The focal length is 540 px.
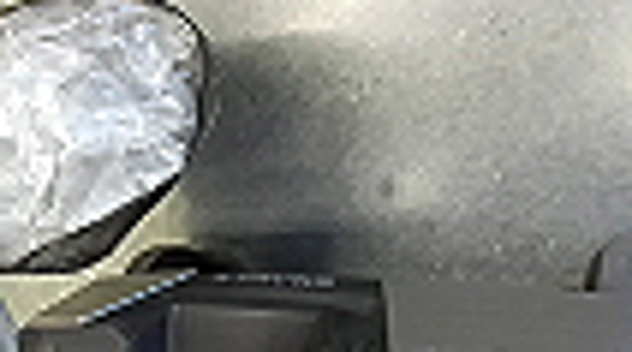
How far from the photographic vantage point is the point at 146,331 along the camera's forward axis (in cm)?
49.5

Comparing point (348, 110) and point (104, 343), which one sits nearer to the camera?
point (104, 343)

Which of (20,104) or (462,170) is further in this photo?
(462,170)

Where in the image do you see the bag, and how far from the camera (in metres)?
(68, 122), 0.439 metres

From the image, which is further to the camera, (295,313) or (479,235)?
(479,235)

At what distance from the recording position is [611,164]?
46.5 centimetres

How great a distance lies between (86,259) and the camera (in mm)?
486

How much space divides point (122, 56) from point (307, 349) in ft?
0.895

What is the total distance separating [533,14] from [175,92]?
0.323m

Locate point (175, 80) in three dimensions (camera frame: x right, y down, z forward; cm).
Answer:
(-11.5, -7.8, 45.8)

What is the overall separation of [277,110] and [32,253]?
32.1cm

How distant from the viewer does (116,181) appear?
0.444 m

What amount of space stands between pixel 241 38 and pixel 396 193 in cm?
28.0

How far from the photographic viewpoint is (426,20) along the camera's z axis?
55.1 cm

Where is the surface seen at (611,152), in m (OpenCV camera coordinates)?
(0.259, -0.021, 0.464)

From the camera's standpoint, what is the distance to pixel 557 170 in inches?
19.36

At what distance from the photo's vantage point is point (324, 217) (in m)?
0.653

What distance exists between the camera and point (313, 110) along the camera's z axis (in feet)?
2.108
